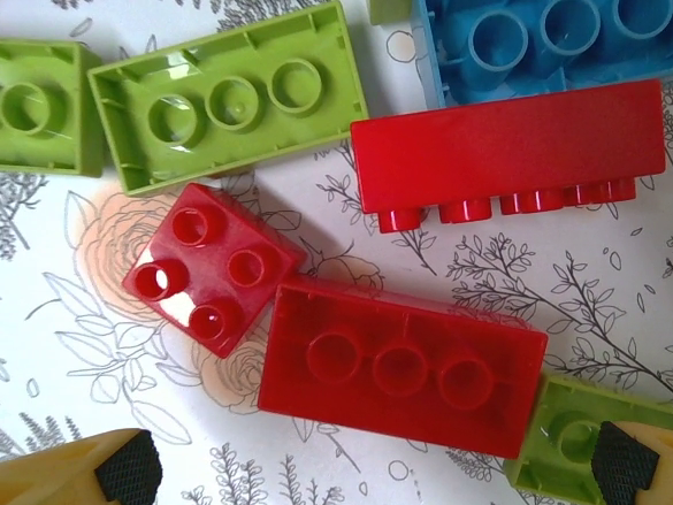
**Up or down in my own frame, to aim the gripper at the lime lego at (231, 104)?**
Move the gripper up.

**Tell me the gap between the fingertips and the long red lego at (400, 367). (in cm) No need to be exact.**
It measures 2 cm.

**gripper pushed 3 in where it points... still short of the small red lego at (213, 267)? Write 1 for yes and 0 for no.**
0

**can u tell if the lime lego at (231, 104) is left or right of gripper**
Left for the lime lego at (231, 104).

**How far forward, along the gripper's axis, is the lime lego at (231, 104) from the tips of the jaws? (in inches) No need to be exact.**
2 in.

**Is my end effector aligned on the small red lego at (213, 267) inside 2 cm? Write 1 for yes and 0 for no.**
0

